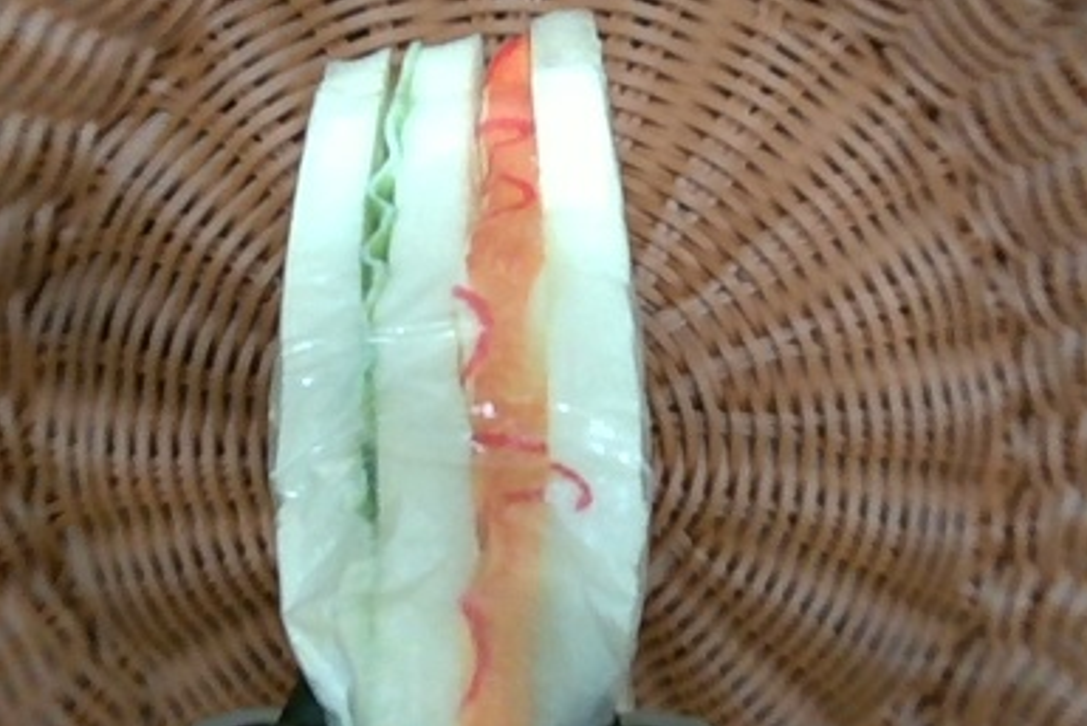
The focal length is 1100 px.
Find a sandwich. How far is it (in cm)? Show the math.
Location: (458, 467)
Endpoints: (279, 505), (648, 489)
Apparent size = sqrt((648 - 279)^2 + (505 - 489)^2) = 369 px
Actual size: about 4.8 cm
Depth = focal length * actual size / apparent size = 1100 * 4.8 / 369 = 14.3 cm
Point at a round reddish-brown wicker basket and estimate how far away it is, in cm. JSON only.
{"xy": [967, 303], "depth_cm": 23.5}
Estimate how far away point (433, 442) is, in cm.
14.3
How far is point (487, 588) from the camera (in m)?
0.134
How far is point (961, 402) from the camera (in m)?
0.236
